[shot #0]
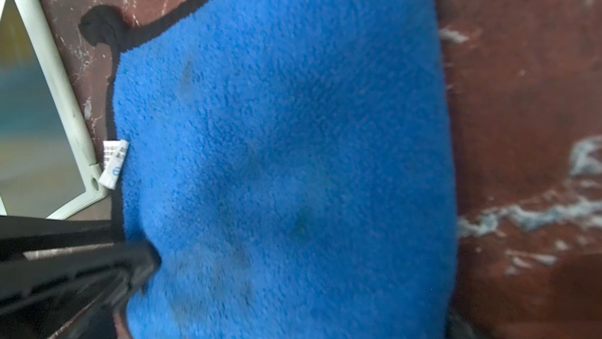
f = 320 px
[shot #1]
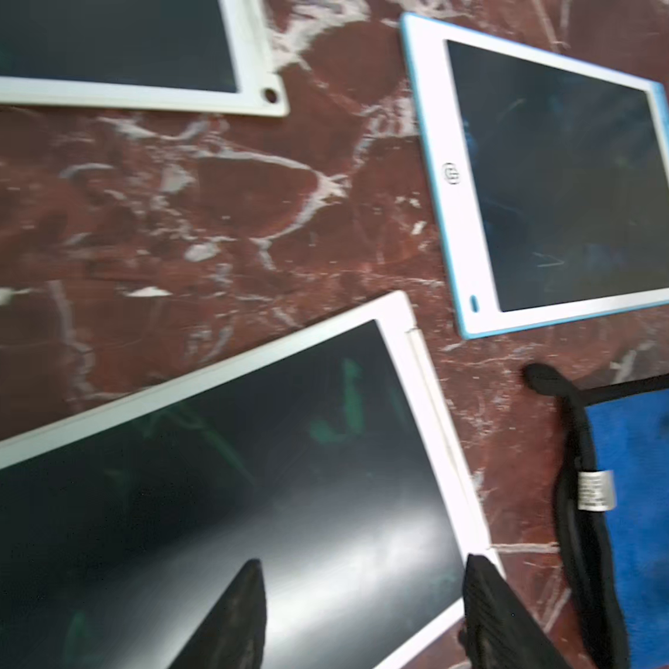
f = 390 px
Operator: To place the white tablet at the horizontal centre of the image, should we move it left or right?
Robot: Left
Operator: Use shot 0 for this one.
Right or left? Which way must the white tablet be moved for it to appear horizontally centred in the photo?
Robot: Right
